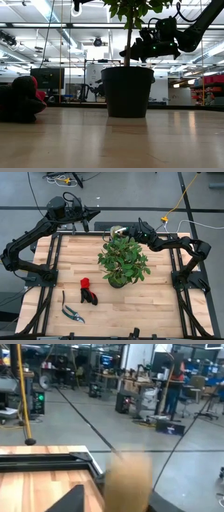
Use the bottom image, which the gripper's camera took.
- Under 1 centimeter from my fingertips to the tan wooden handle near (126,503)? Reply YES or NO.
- NO
